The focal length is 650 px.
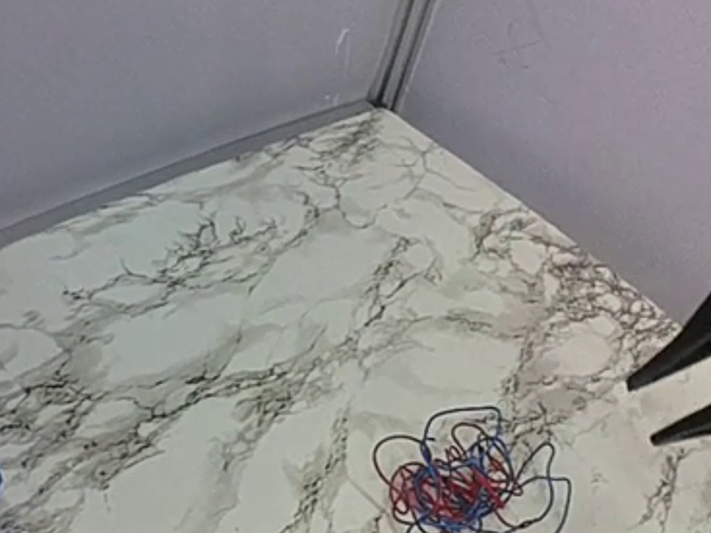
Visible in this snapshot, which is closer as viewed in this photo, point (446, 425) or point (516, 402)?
point (446, 425)

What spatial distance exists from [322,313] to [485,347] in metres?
0.136

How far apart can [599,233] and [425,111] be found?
267mm

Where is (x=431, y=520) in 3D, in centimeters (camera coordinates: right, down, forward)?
(5.1, 16.2, 39.8)

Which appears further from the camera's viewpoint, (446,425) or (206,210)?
(206,210)

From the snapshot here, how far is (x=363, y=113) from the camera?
0.757 m

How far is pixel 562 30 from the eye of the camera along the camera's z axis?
0.656 metres

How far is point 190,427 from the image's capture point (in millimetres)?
401

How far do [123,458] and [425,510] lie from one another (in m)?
0.195

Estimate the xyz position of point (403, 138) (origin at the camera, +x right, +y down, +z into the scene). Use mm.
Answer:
(56, -146, 738)

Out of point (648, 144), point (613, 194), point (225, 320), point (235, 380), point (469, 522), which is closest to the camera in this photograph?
point (469, 522)

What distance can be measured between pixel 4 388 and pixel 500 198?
1.721ft

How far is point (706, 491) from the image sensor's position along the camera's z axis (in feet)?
1.554

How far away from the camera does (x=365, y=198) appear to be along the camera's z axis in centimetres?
63.2

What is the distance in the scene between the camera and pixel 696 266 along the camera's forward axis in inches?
25.68

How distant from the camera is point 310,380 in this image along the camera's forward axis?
45.5 cm

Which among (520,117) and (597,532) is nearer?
(597,532)

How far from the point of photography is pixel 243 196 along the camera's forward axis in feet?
1.924

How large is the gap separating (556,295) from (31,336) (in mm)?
458

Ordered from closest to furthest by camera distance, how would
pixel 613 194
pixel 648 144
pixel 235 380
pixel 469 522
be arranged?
pixel 469 522
pixel 235 380
pixel 648 144
pixel 613 194

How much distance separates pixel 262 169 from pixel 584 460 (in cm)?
39.2

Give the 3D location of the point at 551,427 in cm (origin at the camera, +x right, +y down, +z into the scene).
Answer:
(15.3, 12.3, 48.2)

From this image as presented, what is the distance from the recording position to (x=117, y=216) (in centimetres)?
52.4
